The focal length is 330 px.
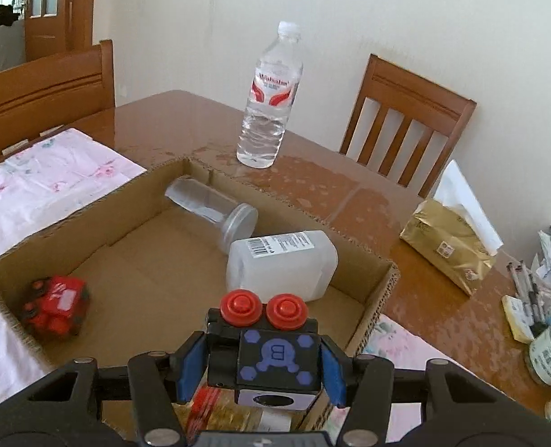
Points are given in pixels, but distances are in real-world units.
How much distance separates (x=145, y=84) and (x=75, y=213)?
64.50 inches

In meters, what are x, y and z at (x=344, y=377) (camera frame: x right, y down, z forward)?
(0.022, 0.047, 0.096)

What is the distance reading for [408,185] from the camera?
111.9 cm

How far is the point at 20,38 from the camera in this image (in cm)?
172.6

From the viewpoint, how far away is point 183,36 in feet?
4.443

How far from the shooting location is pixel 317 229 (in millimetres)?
314

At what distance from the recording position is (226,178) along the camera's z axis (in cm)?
34.1

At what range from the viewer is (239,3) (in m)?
1.154

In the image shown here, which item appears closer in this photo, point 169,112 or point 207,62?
point 169,112

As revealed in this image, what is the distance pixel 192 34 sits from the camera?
1326 millimetres

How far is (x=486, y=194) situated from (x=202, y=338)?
1.219 m

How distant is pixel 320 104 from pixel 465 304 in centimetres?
101.5

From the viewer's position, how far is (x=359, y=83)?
1108mm

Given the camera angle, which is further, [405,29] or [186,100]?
[405,29]

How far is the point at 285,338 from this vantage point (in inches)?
4.92

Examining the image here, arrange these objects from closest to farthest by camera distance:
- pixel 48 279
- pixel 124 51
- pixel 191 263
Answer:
pixel 48 279 < pixel 191 263 < pixel 124 51

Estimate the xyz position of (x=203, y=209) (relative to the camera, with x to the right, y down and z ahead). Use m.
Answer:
(-0.070, -0.014, 0.325)

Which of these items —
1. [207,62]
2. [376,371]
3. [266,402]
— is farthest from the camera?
[207,62]

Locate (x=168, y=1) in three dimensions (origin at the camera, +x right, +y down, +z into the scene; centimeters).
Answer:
(-48.4, -107.7, 128.5)

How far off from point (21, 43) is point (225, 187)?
275.2 cm

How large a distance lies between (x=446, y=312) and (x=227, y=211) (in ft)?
0.918

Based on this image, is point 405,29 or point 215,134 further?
point 405,29

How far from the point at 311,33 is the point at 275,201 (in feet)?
3.420
